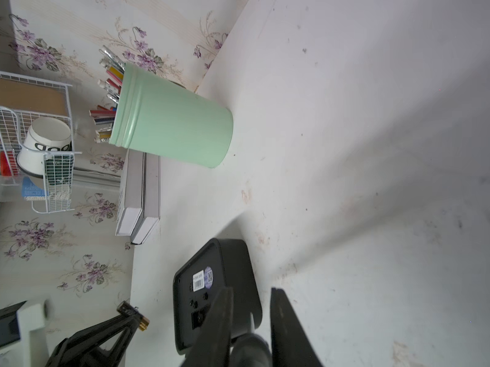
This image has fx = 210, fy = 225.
Input: real length of the pale green pen cup @ x=169, y=123? (in centimeters) A rough figure will do. Number only.
Output: 16
Input: What depth would a depth sensor at the camera report for the pale green pen cup @ x=169, y=123? (in centimeters) A rough figure will do. Number only.
Output: 28
